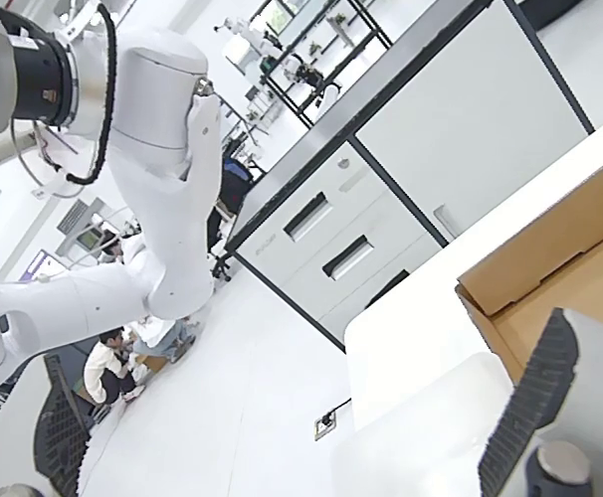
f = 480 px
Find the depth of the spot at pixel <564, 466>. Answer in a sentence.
The camera is 0.071 meters from the spot at pixel <564, 466>.
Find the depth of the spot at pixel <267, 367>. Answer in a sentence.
The camera is 2.998 meters from the spot at pixel <267, 367>.
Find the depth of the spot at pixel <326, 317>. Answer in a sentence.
The camera is 1.128 meters from the spot at pixel <326, 317>.
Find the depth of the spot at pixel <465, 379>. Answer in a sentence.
The camera is 0.431 meters from the spot at pixel <465, 379>.
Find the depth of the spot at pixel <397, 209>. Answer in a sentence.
The camera is 1.028 meters from the spot at pixel <397, 209>.
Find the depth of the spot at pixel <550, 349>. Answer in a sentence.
The camera is 0.093 meters from the spot at pixel <550, 349>.
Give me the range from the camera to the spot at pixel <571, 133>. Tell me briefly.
Around 0.979 meters.
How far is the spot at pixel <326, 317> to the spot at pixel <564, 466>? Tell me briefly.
Best guess: 1.065 meters.
